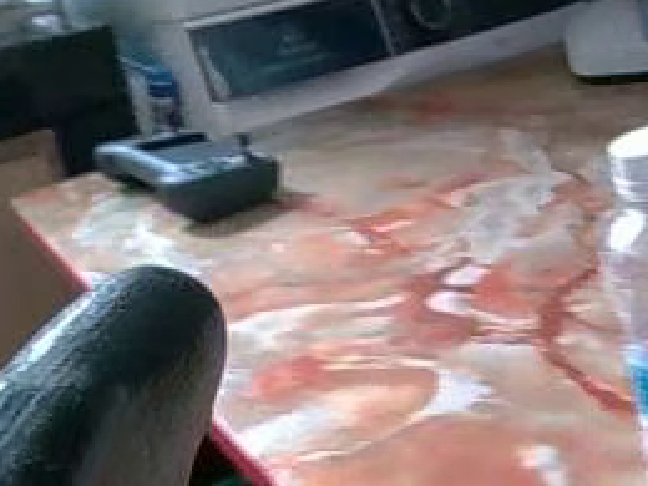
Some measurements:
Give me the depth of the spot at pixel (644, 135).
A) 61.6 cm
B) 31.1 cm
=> B
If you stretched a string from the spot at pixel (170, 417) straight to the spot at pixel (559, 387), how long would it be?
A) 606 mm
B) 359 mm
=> B
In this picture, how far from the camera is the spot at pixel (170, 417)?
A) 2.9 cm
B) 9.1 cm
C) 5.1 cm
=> B
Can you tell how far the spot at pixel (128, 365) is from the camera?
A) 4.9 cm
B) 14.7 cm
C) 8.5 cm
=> C
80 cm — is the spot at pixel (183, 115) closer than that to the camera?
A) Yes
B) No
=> B
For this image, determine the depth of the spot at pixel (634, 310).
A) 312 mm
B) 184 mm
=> A
